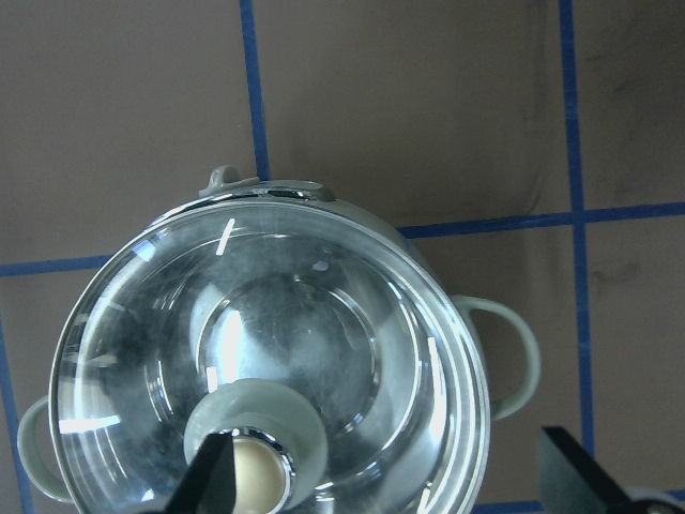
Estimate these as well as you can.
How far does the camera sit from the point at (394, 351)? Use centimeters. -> Around 33.1 centimeters.
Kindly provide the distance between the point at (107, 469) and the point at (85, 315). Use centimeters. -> Estimated: 9.4 centimeters.
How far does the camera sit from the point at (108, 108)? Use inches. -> About 15.3 inches from the camera.
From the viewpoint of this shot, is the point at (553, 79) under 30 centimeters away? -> No
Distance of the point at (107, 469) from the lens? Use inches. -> Looks like 11.3 inches.
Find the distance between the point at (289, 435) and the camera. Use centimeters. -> Roughly 22.4 centimeters from the viewpoint.
